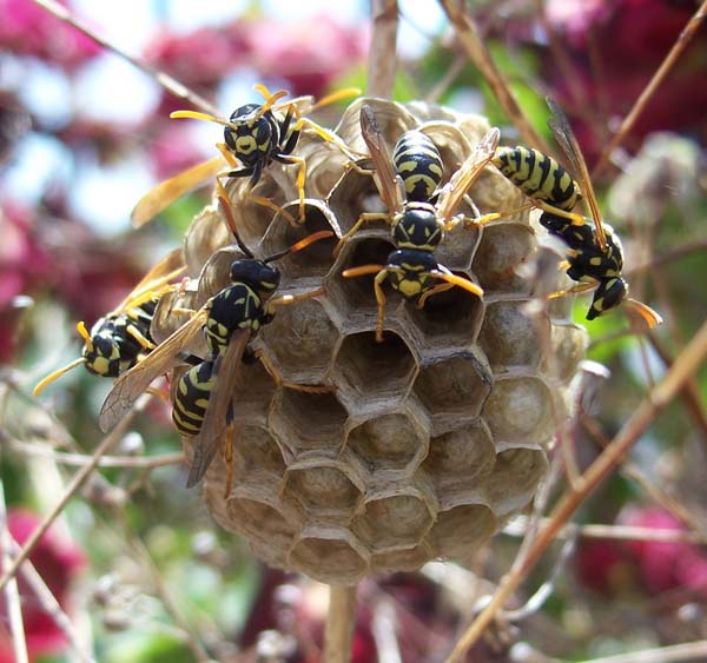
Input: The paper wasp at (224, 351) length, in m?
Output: 0.020
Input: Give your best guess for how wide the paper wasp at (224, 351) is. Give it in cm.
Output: 1.1
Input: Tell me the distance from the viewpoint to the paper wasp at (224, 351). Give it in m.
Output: 0.110
